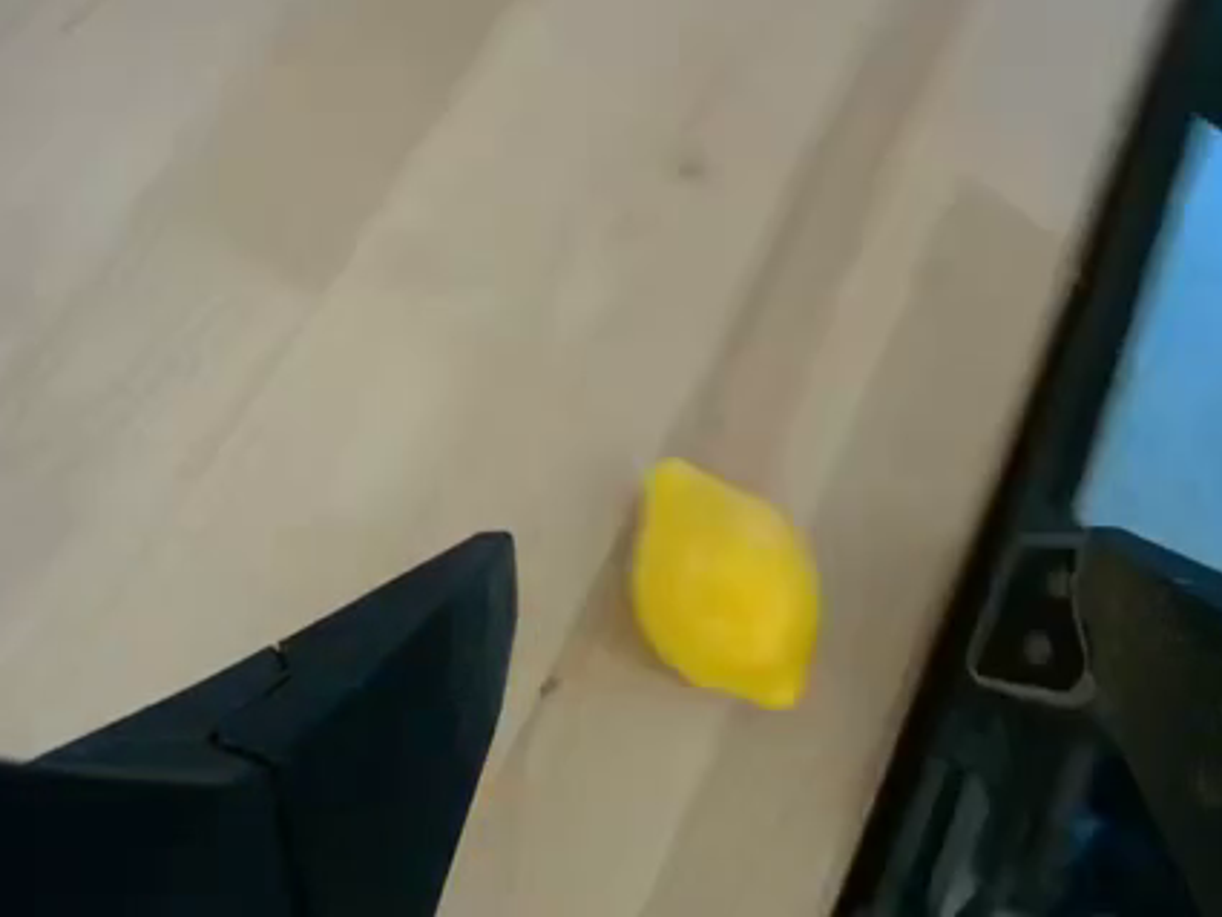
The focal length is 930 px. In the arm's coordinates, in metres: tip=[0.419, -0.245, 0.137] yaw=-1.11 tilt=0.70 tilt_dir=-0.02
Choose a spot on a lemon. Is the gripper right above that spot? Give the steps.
Lemon: at (726, 582)
Going straight down, the gripper lands at: (537, 614)
Gap right in the picture ≈ 0.037 m
Gap up in the picture ≈ 0.006 m
Picture right, in the arm's axes = (cos(yaw), sin(yaw)) = (cos(-1.11), sin(-1.11)) = (0.445, -0.896)
Picture up, in the arm's axes = (-sin(yaw), cos(yaw)) = (0.896, 0.445)
Move = gap right · picture right + gap up · picture up = 0.037 · (0.445, -0.896) + 0.006 · (0.896, 0.445) = (0.022, -0.030) m
Goal = tip + move = (0.419, -0.245) + (0.022, -0.030) = (0.441, -0.275) m
Length of the move = √(0.022² + (-0.030)²) = 0.037 m
Lined up (within 0.02 m)? 0.037 ≥ 0.02, so no
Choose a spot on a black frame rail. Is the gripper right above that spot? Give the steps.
Black frame rail: at (1022, 633)
Going straight down, the gripper lands at: (537, 614)
Gap right in the picture ≈ 0.125 m
Gap up in the picture ≈ -0.004 m
Picture right, in the arm's axes = (cos(yaw), sin(yaw)) = (cos(-1.11), sin(-1.11)) = (0.445, -0.896)
Picture up, in the arm's axes = (-sin(yaw), cos(yaw)) = (0.896, 0.445)
Move = gap right · picture right + gap up · picture up = 0.125 · (0.445, -0.896) + (-0.004) · (0.896, 0.445) = (0.052, -0.114) m
Goal = tip + move = (0.419, -0.245) + (0.052, -0.114) = (0.471, -0.359) m
Length of the move = √(0.052² + (-0.114)²) = 0.125 m
Lined up (within 0.02 m)? 0.125 ≥ 0.02, so no
